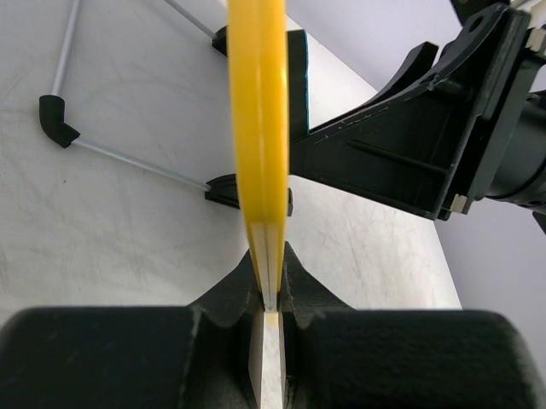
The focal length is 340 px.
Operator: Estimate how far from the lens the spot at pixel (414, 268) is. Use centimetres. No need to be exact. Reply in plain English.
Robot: In this image, the depth of the spot at pixel (414, 268) is roughly 58 centimetres.
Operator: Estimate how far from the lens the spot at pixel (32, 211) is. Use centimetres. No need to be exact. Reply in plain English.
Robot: In this image, the depth of the spot at pixel (32, 211) is roughly 15 centimetres.
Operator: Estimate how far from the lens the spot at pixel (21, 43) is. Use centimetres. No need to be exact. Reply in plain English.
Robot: In this image, the depth of the spot at pixel (21, 43) is roughly 17 centimetres.
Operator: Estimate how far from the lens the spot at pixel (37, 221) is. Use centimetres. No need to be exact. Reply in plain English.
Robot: In this image, the depth of the spot at pixel (37, 221) is roughly 15 centimetres.
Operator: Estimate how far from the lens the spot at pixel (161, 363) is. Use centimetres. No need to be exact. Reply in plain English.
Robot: In this image, the depth of the spot at pixel (161, 363) is roughly 3 centimetres.
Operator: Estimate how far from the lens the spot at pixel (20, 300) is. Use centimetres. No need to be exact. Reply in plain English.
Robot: In this image, the depth of the spot at pixel (20, 300) is roughly 13 centimetres.
